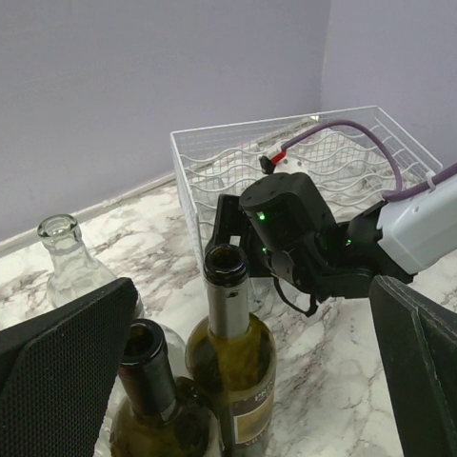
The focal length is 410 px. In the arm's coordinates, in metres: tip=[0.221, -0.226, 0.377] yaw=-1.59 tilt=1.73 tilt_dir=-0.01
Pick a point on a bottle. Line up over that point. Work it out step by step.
Bottle: pixel (230, 356)
Going straight down, the gripper lands: below the image
Gap right in the image ≈ -0.015 m
Gap up in the image ≈ 0.071 m
Image right, in the arm's axes = (cos(yaw), sin(yaw)) = (cos(-1.59), sin(-1.59)) = (-0.019, -1.000)
Image up, in the arm's axes = (-sin(yaw), cos(yaw)) = (1.000, -0.019)
Move = gap right * image right + gap up * image up = -0.015 * (-0.019, -1.000) + 0.071 * (1.000, -0.019) = (0.071, 0.014) m
Goal = tip + move = (0.221, -0.226) + (0.071, 0.014) = (0.292, -0.212) m
Length of the move = sqrt(0.071^2 + 0.014^2) = 0.072 m
Lined up before the move (within 0.02 m)? 0.072 >= 0.02, so no
